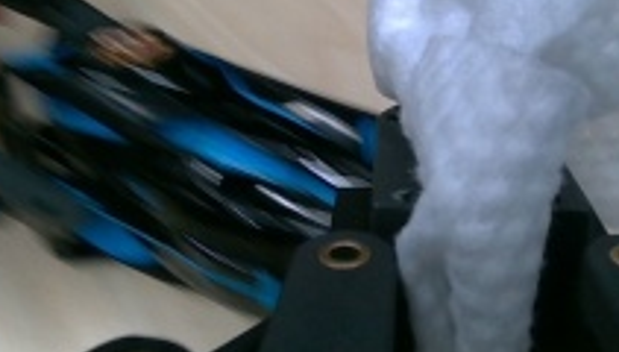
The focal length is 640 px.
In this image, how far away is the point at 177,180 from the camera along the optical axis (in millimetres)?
161

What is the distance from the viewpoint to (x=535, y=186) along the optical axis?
2.77 inches

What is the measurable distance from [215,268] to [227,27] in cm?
11.8

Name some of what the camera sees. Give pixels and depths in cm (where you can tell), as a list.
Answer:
- blurred car [195, 180]: 15.7 cm
- crumpled white wipe [532, 92]

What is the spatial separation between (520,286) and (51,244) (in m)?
0.167

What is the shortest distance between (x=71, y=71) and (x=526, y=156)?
0.136m

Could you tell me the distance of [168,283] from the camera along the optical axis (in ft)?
0.643

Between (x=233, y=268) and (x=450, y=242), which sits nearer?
(x=450, y=242)

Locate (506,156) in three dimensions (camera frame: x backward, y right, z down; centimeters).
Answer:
(-7.0, 2.2, -0.2)

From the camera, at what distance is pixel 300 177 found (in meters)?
0.144

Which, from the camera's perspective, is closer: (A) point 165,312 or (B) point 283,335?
(B) point 283,335

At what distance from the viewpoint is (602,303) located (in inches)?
2.45

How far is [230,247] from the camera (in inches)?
6.20

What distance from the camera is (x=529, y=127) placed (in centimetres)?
7.0

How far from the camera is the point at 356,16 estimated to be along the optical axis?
24.4 centimetres

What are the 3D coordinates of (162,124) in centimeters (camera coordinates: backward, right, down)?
(-16.2, -3.5, -1.3)

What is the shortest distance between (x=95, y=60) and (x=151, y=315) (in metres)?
0.073

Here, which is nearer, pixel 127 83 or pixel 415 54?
pixel 415 54
